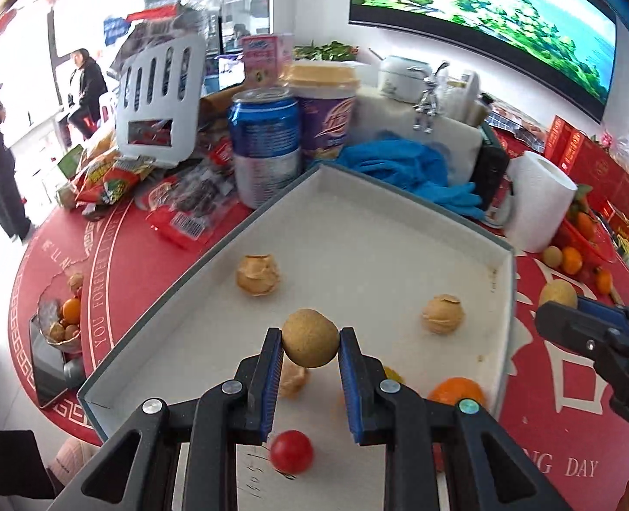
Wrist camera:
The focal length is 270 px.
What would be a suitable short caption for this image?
Gripper holding a round fruit over a tray
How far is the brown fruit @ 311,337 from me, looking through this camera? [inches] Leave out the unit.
4.1
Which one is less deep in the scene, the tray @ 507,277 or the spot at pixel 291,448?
spot at pixel 291,448
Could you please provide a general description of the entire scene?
A two-jawed gripper holds a round brown fruit above a white tray on a red table, with other round items, including a small red one, lying in the tray. The rest of the table is cluttered with a blue and silver can, blue gloves, a white paper roll, packaged goods and more fruit. A large screen showing greenery hangs on the wall, and people are visible in the background on the left.
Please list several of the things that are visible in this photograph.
Gripper, round brown fruit, tray, drink can, blue gloves, paper roll, television screen
